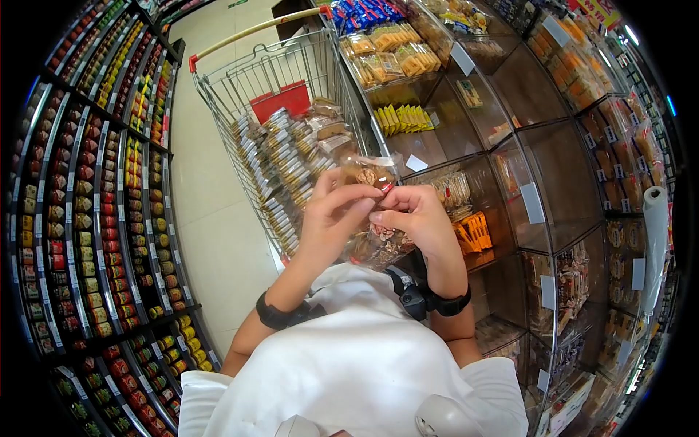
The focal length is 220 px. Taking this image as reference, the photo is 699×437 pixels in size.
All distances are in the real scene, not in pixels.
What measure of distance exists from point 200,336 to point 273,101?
1465 mm

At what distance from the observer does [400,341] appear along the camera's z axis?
214 millimetres

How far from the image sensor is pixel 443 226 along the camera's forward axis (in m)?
0.226

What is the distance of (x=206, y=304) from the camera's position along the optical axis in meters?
1.287

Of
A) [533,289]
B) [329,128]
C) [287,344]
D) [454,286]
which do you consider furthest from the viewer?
[329,128]

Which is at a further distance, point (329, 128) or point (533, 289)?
point (329, 128)

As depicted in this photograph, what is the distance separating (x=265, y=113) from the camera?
2.521 feet

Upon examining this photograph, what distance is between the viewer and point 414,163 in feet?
2.499

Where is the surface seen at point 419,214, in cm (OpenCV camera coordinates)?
(7.4, -0.9, 22.3)

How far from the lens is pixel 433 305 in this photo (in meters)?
0.281

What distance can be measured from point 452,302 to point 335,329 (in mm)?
159

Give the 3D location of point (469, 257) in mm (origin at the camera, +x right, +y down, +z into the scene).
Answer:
(410, 117, 673)

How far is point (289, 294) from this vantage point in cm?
25.4

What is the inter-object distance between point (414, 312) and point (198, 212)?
69.36 inches

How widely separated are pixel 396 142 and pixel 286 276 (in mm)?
692

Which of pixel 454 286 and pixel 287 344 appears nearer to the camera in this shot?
pixel 287 344

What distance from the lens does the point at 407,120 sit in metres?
0.723

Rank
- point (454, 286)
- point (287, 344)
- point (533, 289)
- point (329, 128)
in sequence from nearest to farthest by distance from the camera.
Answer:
point (287, 344) → point (454, 286) → point (533, 289) → point (329, 128)

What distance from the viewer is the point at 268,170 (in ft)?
2.282

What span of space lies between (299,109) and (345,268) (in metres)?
0.721

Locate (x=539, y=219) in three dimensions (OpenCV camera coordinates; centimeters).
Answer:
(43.7, -0.9, 37.4)

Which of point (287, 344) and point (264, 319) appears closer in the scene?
point (287, 344)

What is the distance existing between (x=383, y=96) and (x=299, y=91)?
0.321m
